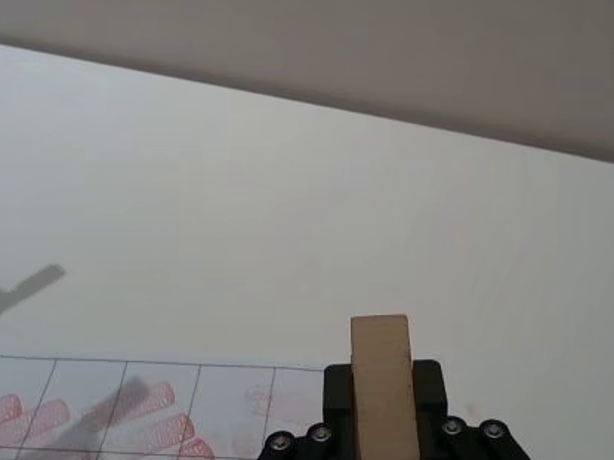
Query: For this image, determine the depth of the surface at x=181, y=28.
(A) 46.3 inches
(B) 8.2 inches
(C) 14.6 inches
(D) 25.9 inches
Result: C
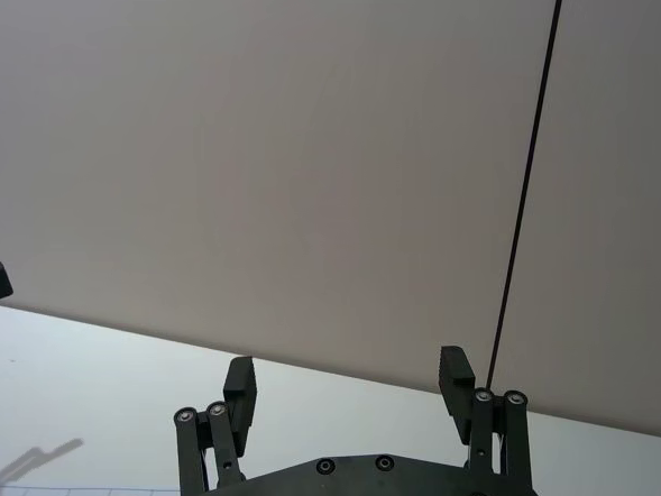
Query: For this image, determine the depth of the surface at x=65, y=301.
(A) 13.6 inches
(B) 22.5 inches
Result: B
